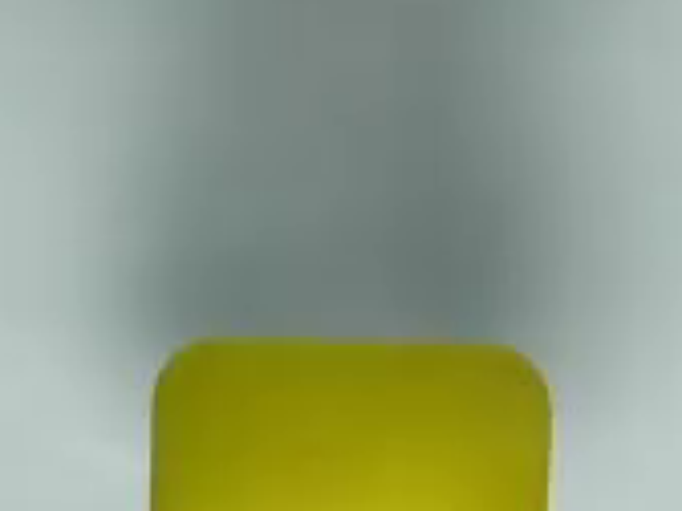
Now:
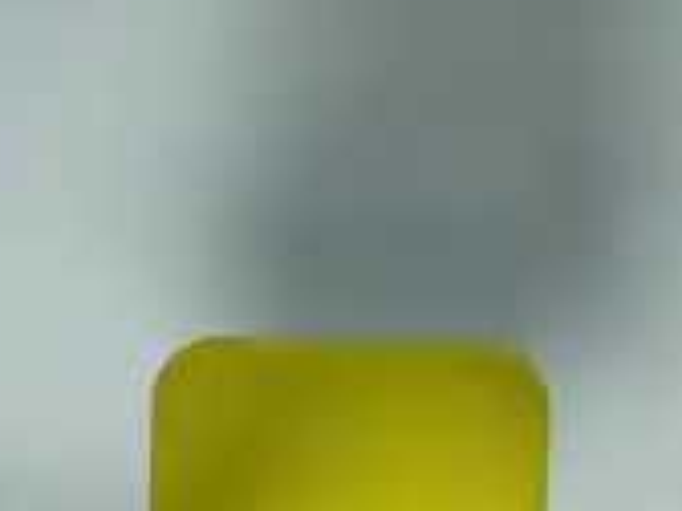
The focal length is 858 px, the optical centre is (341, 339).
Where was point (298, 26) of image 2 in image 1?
[179, 24]
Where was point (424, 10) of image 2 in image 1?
out of view
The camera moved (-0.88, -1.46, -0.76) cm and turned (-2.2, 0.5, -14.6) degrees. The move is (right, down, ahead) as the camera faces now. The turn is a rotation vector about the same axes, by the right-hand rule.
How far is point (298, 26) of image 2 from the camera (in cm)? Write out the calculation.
Match in image 1: (179, 24)
Lens distortion: too large to triangulate
Depth ≈ 20.0 cm
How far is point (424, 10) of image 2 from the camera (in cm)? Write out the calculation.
Match in image 1: out of view, so can't triangulate
Depth ≈ 20.1 cm
